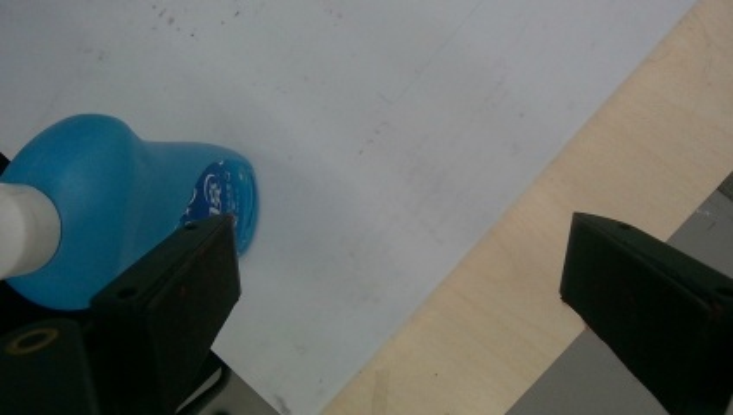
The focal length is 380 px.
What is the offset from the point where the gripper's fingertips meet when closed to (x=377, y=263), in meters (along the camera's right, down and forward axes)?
(0.001, 0.042, 0.209)

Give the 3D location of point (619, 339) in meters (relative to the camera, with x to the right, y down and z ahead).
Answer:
(0.054, 0.028, 0.080)

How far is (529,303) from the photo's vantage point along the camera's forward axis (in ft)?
1.032

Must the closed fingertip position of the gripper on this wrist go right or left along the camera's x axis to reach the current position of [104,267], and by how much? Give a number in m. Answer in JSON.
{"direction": "left", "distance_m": 0.120}

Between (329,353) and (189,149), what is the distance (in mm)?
208

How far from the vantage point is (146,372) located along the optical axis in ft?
0.203

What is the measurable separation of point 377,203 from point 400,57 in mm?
121

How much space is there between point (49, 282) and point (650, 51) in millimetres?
405

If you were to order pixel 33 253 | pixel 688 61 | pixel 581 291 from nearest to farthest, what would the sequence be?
pixel 581 291, pixel 33 253, pixel 688 61

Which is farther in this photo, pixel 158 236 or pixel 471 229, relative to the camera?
pixel 471 229

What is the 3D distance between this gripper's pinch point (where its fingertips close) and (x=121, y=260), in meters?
0.129

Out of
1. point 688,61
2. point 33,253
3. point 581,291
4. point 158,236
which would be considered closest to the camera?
point 581,291

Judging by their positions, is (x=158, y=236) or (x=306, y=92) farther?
(x=306, y=92)

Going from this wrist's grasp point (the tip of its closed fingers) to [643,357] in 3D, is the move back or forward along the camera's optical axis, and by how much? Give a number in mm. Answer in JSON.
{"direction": "back", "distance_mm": 38}

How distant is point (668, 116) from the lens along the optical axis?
11.57 inches

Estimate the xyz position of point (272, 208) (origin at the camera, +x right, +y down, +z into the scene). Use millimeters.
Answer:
(-82, 1, 329)

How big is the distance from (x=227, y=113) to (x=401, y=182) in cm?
16.4

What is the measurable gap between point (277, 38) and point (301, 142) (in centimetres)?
9.0

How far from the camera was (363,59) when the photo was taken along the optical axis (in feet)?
1.022

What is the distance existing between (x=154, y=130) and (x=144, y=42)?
76 mm

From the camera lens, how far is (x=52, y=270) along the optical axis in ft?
0.484

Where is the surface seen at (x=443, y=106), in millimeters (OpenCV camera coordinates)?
(63, -82, 307)

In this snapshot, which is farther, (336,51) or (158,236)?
(336,51)

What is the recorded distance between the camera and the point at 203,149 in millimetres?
248

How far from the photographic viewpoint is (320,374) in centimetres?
33.4

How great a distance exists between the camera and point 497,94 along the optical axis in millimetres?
301

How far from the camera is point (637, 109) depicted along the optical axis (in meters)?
0.295
